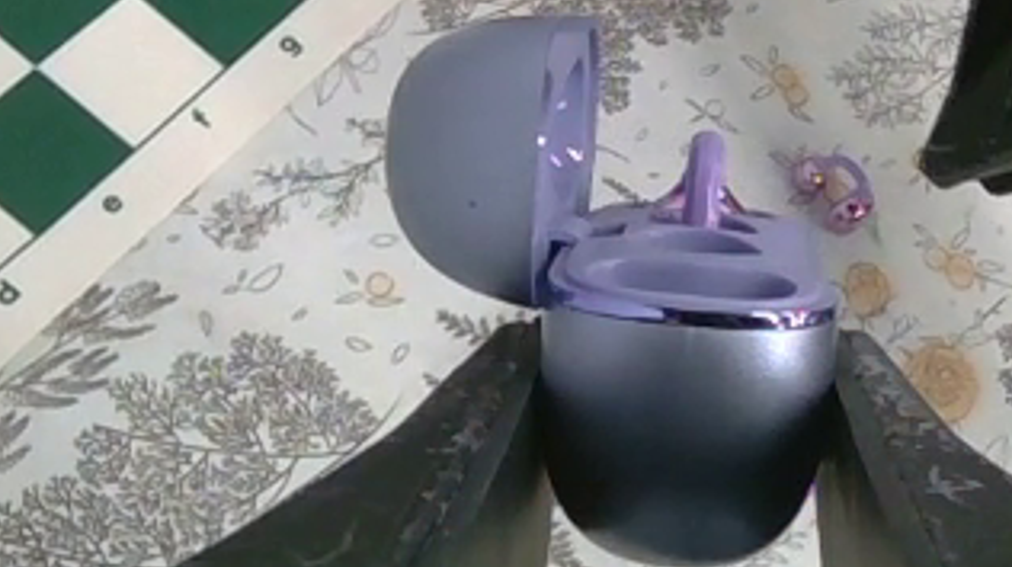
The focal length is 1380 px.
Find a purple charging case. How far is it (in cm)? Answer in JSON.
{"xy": [680, 286], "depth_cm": 12.0}
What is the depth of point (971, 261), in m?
0.486
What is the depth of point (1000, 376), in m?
0.470
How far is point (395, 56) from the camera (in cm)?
43.7
